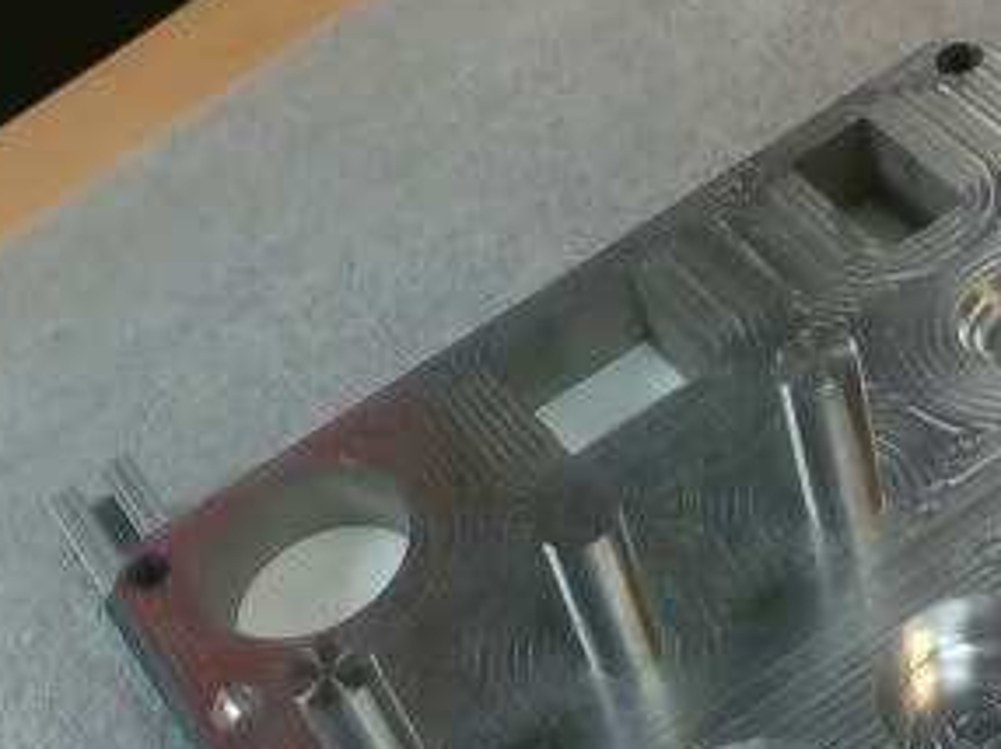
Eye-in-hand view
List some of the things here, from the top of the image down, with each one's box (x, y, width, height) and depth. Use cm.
- metal peg: [774, 332, 112, 204]; 40.0 cm
- metal peg: [542, 490, 120, 182]; 39.3 cm

